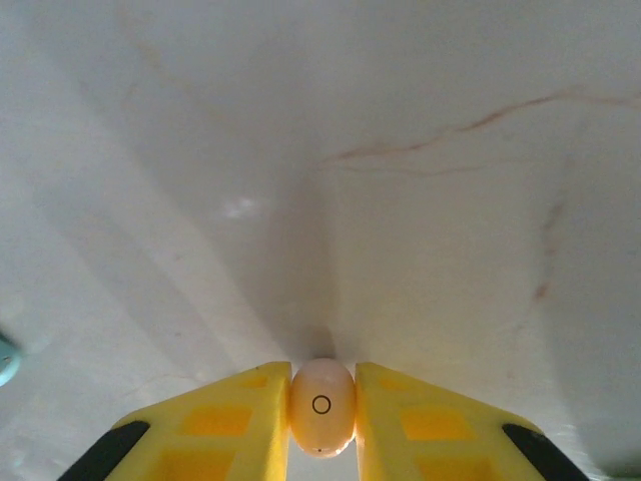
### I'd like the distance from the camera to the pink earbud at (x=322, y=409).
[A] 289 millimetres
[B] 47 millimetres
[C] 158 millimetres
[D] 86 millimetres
D

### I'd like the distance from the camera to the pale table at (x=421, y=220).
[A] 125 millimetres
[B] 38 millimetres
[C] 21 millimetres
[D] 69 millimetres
D

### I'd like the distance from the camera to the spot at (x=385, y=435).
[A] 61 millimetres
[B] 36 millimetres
A

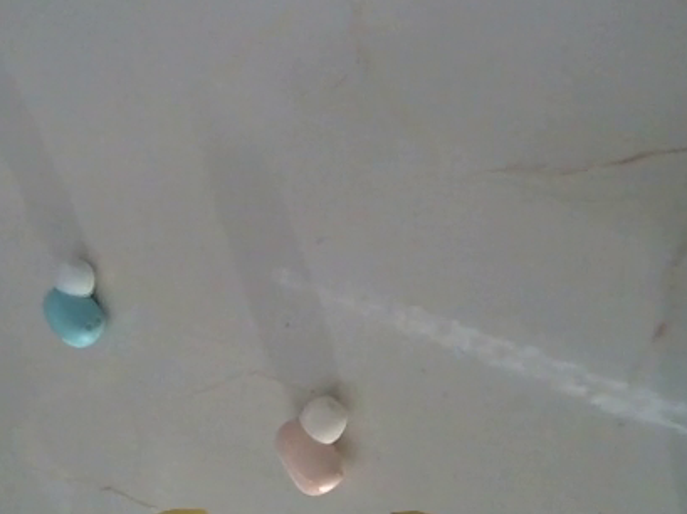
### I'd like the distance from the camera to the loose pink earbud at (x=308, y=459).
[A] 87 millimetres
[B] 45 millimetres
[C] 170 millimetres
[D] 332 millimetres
C

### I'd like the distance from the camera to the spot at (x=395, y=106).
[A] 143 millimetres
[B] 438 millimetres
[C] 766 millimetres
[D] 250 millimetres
A

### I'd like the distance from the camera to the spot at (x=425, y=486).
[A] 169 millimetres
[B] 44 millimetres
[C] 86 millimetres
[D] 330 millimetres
A

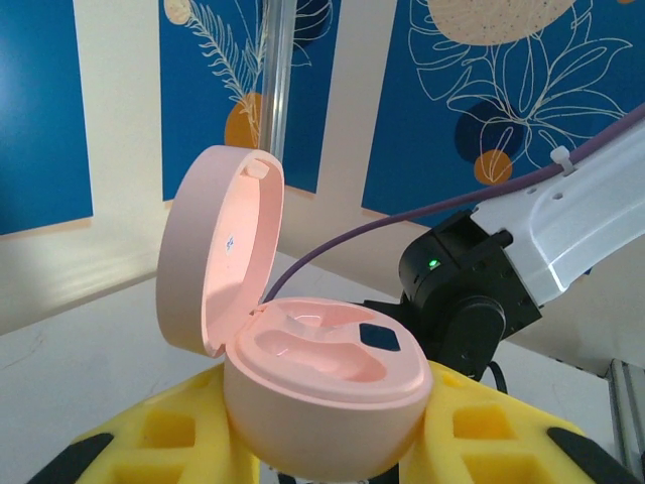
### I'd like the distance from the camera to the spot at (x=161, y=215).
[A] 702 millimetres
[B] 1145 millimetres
A

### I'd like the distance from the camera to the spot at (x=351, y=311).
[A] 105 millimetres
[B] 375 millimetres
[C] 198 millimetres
A

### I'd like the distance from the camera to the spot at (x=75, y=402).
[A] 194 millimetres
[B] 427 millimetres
B

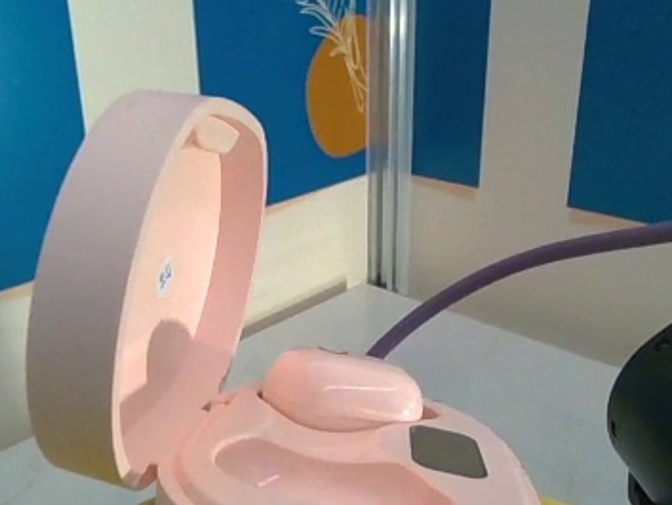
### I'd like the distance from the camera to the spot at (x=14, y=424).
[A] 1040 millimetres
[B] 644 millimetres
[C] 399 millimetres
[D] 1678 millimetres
B

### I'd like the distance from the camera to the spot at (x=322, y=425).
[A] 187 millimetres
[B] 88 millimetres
B

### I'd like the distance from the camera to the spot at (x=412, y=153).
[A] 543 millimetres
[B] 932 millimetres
B

